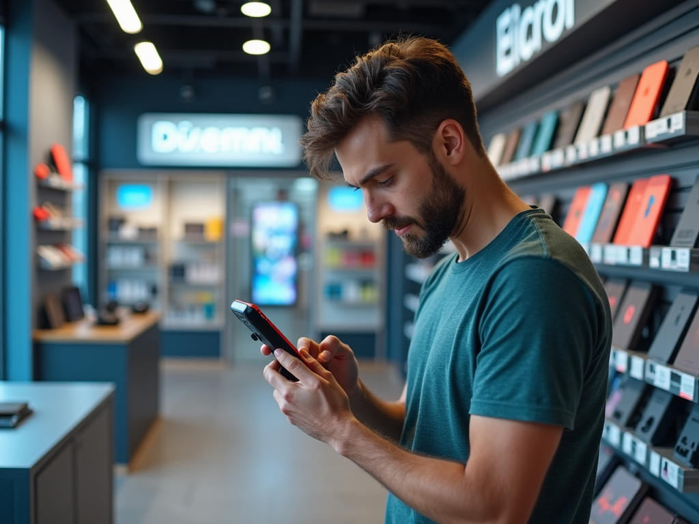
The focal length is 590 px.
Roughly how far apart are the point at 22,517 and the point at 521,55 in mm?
3369

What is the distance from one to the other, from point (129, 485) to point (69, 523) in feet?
5.65

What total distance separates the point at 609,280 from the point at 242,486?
2704mm

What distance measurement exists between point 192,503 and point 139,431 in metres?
1.14

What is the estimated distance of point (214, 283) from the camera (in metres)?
7.84

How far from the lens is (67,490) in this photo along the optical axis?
236 cm

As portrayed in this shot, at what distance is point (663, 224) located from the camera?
2.48 metres

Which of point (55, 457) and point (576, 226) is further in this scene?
point (576, 226)

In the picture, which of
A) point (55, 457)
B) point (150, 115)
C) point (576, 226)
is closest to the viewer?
point (55, 457)

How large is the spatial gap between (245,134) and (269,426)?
394cm

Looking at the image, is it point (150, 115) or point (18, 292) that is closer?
point (18, 292)

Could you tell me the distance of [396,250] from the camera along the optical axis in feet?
24.5

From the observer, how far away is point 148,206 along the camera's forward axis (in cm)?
788

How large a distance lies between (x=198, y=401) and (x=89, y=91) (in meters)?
4.21

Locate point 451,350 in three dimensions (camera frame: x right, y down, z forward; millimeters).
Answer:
(197, 171, 1140)

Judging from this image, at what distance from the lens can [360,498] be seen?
3883 mm

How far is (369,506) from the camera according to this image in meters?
3.76

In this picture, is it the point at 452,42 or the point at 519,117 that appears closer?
the point at 519,117

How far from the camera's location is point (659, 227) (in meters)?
2.44

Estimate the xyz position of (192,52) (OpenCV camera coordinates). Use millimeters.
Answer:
(-1805, -2418, 6801)

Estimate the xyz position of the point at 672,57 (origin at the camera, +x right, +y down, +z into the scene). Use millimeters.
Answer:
(1360, -862, 2490)

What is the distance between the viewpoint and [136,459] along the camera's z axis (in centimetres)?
448

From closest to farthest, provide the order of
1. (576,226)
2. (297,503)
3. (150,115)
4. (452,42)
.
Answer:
1. (576,226)
2. (297,503)
3. (452,42)
4. (150,115)
